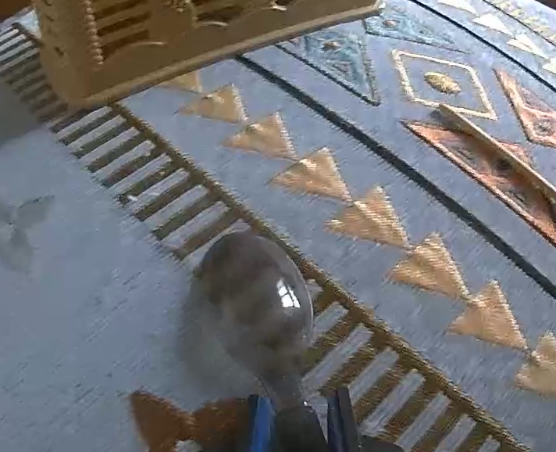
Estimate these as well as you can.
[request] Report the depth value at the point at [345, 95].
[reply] 20.8 cm
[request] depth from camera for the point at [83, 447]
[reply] 11.6 cm
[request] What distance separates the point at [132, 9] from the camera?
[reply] 17.2 cm
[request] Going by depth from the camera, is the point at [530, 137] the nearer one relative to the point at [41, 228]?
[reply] no
